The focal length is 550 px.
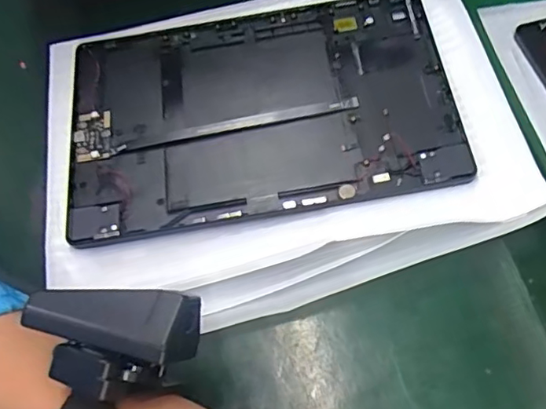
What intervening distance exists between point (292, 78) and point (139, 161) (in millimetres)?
111

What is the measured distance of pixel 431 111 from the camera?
1.104 feet

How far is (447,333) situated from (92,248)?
0.205 m

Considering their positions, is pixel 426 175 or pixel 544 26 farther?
pixel 544 26

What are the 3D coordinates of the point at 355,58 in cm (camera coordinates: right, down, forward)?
(5.5, -9.5, 36.6)

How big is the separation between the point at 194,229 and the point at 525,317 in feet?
0.625

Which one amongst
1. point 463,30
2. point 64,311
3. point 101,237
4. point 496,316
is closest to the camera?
point 64,311

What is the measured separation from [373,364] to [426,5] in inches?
9.34

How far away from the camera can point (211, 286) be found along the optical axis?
305mm

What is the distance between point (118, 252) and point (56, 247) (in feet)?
0.118

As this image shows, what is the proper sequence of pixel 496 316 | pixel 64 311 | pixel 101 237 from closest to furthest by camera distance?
pixel 64 311, pixel 496 316, pixel 101 237

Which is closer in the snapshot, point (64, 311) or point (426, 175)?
point (64, 311)

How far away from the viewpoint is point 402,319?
0.297m

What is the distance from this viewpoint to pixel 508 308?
288 mm

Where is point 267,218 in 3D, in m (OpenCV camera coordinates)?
(-0.003, 0.009, 0.318)

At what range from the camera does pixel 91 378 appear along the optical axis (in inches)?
8.95

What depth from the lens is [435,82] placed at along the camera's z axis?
1.131 ft

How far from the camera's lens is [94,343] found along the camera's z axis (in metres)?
0.233

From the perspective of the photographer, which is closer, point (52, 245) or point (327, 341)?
point (327, 341)

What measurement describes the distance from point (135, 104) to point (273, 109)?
3.59 inches

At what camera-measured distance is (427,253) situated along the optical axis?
0.963 ft

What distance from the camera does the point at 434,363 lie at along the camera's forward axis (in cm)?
28.4

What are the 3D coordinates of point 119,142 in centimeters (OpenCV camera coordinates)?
(-9.6, -3.8, 36.0)
